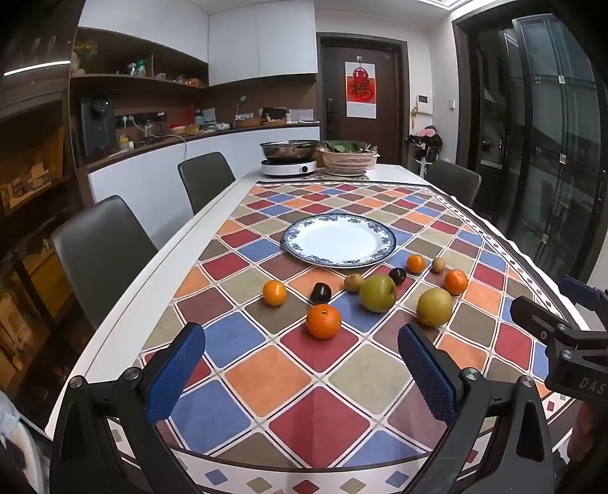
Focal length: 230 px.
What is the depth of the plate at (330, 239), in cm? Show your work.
Actual size ≈ 21.4 cm
Opposite edges: (282, 240), (396, 240)
Size in the image = 396 - 282 = 114 px
Distance from the camera = focal length × actual size / size in the image = 230 × 21.4 / 114 = 43.2 cm
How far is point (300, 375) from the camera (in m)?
0.217
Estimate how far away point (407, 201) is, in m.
0.661
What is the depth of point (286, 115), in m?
1.956
